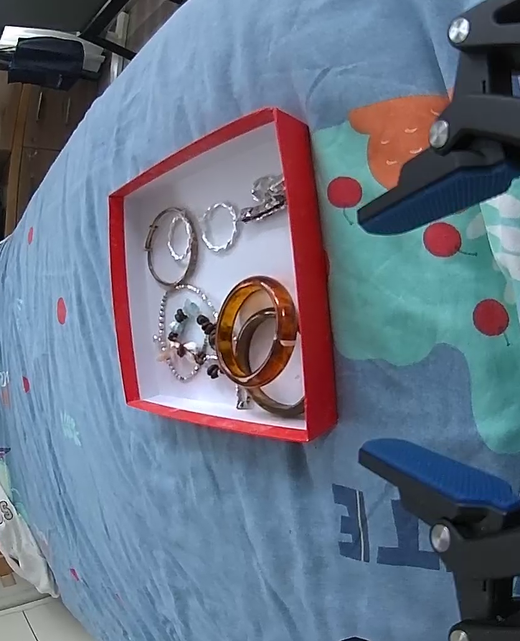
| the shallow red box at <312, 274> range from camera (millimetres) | 220 |
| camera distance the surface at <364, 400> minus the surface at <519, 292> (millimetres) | 79 |
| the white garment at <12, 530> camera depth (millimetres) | 1114 |
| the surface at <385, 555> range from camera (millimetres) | 212 |
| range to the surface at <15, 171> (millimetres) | 1340 |
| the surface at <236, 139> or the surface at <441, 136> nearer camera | surface at <441, 136> |
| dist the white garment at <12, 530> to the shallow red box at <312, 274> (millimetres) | 1597 |
